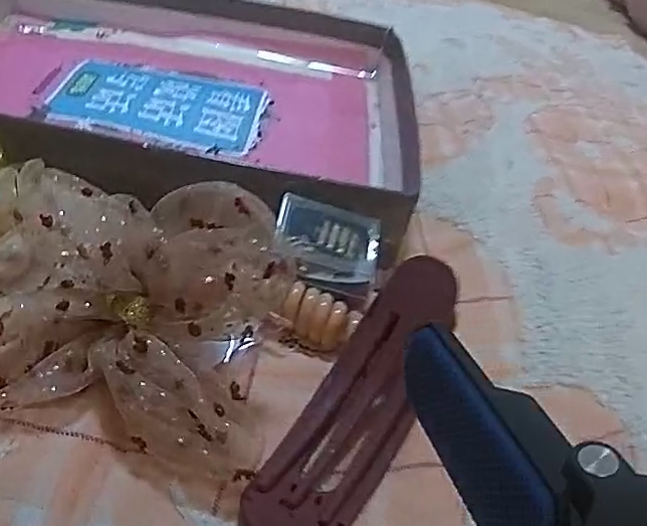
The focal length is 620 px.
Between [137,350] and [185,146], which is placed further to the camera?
[185,146]

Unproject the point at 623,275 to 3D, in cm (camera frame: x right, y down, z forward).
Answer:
(15.9, 1.2, 29.7)

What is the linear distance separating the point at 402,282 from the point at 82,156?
146 mm

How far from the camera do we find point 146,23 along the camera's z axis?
1.399 feet

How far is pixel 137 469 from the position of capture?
16.4 centimetres

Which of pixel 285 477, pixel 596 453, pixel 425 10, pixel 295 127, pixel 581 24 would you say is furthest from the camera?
pixel 581 24

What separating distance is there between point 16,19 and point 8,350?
13.98 inches

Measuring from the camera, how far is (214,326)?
17.9 centimetres

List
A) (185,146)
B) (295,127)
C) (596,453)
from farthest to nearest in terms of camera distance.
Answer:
(295,127), (185,146), (596,453)

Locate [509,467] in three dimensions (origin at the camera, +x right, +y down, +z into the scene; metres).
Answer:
(0.028, 0.030, 0.084)

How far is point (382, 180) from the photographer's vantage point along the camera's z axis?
330mm

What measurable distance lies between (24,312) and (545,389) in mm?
188

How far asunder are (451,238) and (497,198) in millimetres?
56

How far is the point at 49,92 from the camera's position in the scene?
0.329 meters

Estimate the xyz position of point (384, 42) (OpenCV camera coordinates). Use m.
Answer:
(0.049, -0.156, 0.429)

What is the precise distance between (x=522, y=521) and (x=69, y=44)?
0.418m

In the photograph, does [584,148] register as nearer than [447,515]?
No

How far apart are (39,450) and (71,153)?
13.9cm

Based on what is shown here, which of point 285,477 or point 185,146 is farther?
point 185,146

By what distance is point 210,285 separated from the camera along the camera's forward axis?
177 millimetres

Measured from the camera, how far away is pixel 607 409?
0.723 ft

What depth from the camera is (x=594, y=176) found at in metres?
0.384

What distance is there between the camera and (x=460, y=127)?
395 millimetres
